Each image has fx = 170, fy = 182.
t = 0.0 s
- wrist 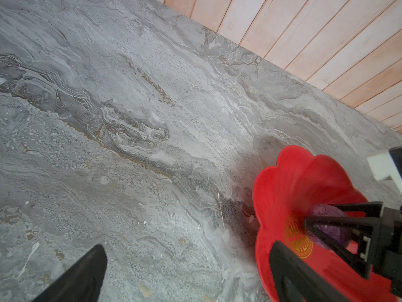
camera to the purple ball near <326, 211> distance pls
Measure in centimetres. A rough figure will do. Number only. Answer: 26
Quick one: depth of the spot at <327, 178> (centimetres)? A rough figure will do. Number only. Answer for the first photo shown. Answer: 32
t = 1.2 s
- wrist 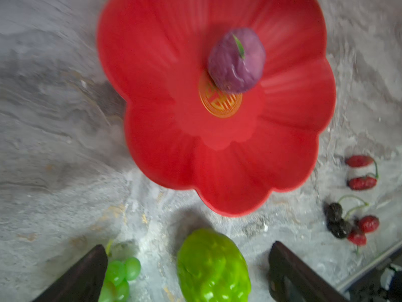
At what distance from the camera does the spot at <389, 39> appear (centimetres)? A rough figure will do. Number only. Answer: 36
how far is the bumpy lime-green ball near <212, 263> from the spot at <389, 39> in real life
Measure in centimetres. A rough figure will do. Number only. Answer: 50
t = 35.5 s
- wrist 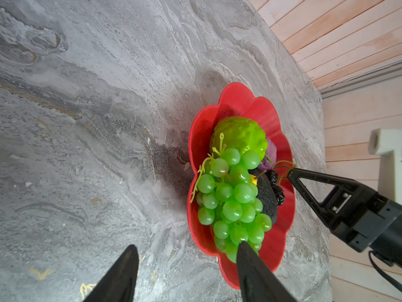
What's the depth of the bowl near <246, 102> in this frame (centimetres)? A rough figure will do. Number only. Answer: 27
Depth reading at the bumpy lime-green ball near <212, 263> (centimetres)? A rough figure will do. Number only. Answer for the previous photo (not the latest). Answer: 15
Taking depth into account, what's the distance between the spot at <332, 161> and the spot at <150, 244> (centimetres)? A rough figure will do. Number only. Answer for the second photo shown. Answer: 31
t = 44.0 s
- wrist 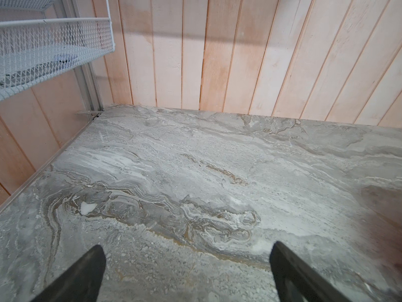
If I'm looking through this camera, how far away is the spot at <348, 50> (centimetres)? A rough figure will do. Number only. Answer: 41
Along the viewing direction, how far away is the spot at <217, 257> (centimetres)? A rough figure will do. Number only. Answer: 18
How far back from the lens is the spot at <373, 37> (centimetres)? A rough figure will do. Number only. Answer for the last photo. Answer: 40
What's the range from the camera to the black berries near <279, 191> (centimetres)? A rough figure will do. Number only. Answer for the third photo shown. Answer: 28
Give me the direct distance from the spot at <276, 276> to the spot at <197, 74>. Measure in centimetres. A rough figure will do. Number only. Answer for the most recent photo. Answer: 42
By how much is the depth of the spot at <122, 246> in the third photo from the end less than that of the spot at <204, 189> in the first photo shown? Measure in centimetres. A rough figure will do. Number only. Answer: 8
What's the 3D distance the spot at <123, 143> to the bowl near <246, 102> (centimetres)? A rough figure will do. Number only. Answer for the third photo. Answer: 19
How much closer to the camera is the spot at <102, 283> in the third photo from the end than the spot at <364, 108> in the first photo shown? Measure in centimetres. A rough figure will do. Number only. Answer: 49
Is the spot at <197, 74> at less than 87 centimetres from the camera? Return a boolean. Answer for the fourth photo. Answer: true
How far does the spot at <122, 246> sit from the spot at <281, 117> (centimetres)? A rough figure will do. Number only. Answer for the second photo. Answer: 24
